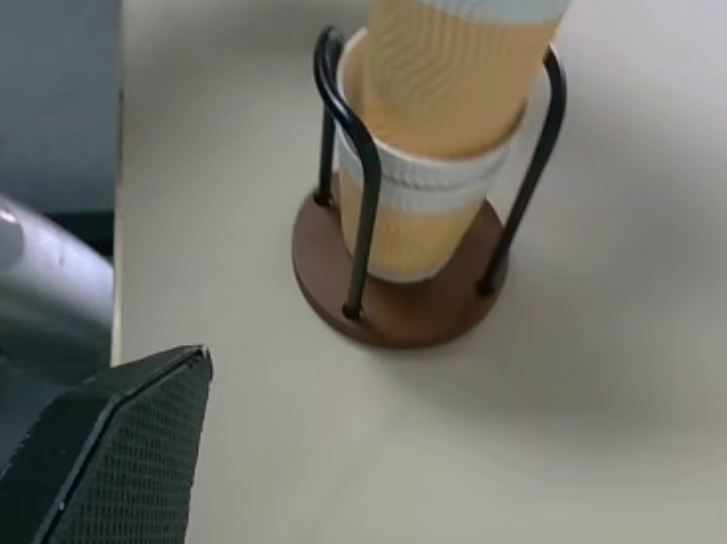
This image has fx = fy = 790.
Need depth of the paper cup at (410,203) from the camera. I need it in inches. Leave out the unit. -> 11.6
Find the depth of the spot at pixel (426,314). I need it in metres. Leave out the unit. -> 0.358
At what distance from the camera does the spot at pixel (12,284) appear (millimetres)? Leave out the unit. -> 517
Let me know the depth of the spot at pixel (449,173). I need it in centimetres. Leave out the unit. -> 27.9
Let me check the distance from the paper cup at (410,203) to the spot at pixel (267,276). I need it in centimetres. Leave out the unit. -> 9.9
